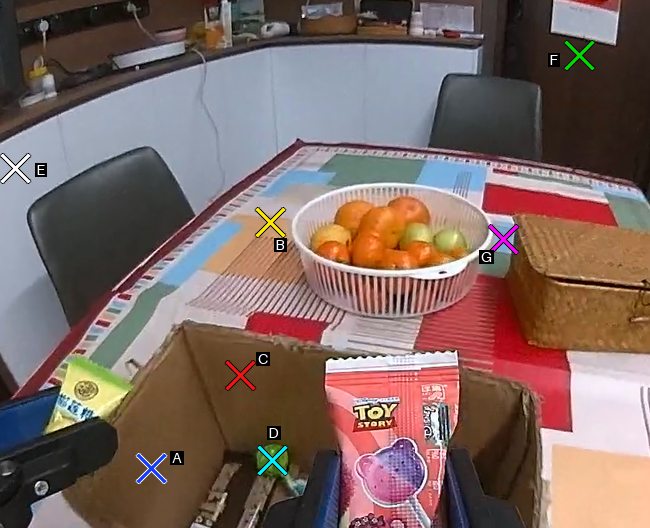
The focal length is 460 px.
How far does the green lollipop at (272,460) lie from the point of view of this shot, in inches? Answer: 12.7 inches
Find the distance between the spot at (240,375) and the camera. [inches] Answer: 12.1 inches
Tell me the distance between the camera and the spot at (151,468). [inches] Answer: 10.5 inches
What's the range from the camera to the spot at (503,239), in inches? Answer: 27.0 inches
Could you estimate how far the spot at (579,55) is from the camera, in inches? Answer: 72.9 inches
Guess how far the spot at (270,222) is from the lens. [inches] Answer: 30.9 inches
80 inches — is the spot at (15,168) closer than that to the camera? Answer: Yes
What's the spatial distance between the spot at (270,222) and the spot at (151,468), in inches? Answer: 21.9 inches
